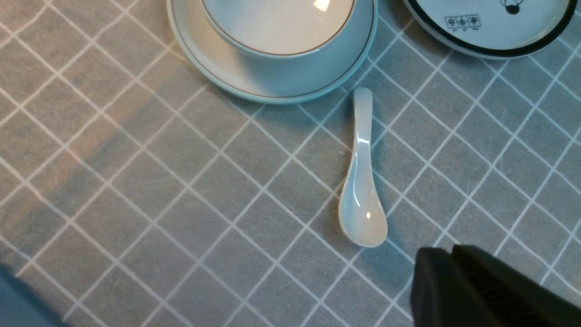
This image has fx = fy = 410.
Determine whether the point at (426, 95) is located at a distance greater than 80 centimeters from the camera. no
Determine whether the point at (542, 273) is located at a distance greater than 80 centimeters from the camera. no
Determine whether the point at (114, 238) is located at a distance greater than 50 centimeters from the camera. no
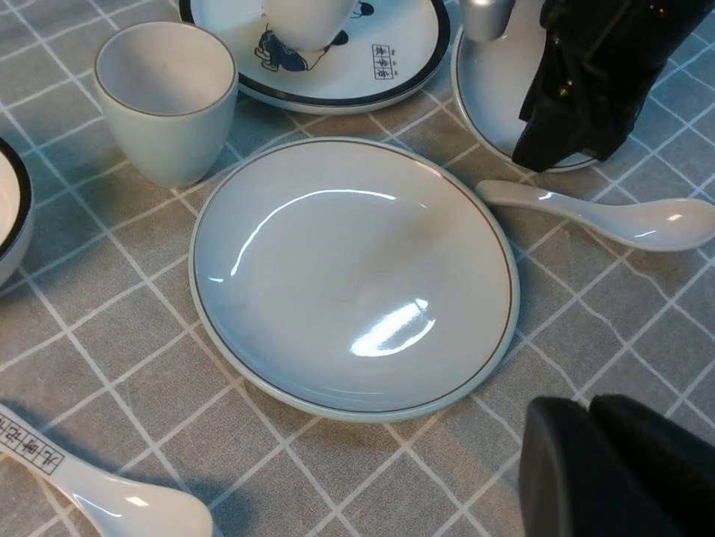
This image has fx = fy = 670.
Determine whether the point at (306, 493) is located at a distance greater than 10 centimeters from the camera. yes
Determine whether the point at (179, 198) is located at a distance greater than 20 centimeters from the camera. yes
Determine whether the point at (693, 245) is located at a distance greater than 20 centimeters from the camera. yes
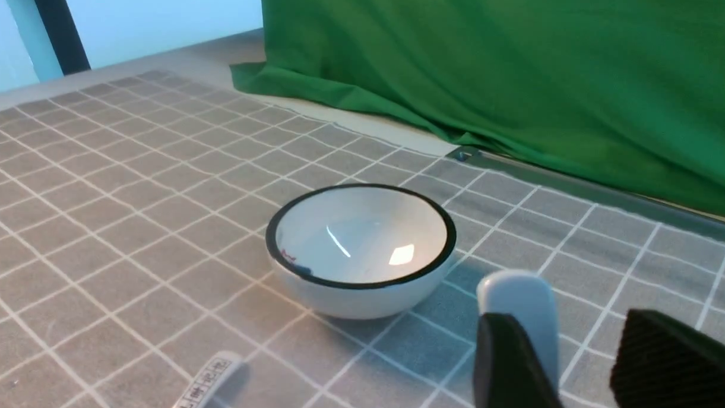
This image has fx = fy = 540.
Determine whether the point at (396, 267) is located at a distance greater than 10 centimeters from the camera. yes
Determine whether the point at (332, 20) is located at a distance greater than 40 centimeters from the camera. yes
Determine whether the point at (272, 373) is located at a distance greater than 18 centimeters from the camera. yes
